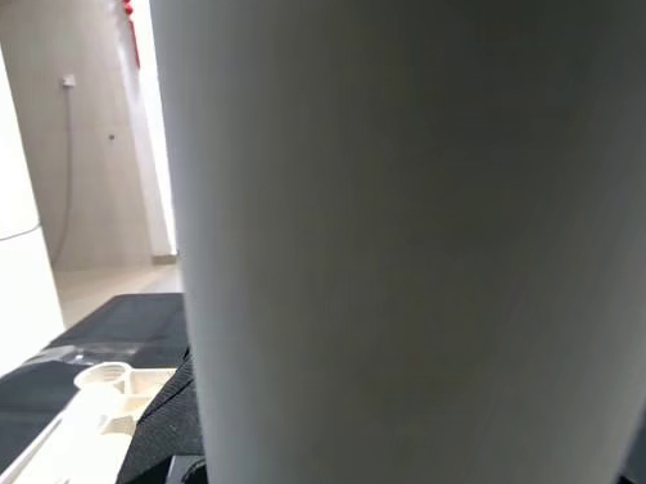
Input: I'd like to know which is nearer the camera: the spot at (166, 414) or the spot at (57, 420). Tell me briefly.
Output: The spot at (166, 414) is closer to the camera.
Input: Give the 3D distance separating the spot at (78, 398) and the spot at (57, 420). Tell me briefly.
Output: Best guess: 3.6cm.
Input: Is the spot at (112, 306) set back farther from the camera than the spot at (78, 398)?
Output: yes
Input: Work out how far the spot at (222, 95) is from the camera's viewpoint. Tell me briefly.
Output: It's roughly 4.7cm from the lens.
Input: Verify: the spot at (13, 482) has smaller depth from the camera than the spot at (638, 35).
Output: no
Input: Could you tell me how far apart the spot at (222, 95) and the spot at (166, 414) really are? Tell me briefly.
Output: Around 4.9cm.
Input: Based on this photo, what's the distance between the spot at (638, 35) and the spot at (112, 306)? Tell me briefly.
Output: About 92.7cm.
